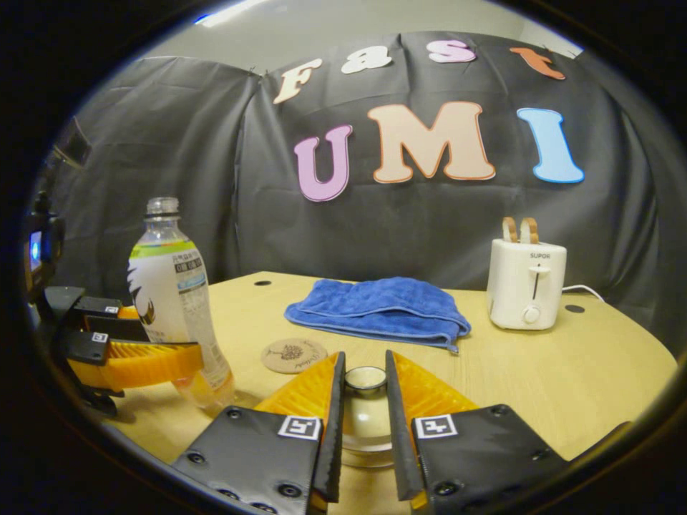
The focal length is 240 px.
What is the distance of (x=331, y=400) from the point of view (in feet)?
0.275

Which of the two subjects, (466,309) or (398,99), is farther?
(398,99)

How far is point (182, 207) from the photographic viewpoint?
2.910 ft

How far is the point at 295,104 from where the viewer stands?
833 mm

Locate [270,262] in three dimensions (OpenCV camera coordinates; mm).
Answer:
(-317, 22, 965)

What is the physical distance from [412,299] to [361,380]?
303mm

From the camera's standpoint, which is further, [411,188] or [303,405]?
[411,188]

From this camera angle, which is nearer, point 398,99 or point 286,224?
point 398,99

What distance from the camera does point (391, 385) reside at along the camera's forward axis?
0.315 ft

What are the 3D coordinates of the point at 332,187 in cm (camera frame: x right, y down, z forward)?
(-4.3, -27.9, 77.8)

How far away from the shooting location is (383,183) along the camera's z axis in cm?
68.8

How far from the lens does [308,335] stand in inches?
13.75

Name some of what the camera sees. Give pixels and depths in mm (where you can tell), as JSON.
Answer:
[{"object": "bottle", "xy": [175, 293]}, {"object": "blue cloth", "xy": [381, 307], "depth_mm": 370}, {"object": "coaster", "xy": [294, 355], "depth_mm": 277}, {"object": "toaster", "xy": [526, 282], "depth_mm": 272}, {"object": "lid", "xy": [366, 379], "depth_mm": 116}]

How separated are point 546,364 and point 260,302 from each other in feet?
1.904

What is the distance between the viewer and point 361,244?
75.7 cm

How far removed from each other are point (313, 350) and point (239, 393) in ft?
0.421

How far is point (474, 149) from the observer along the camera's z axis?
52.3cm

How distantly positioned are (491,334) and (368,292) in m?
0.248
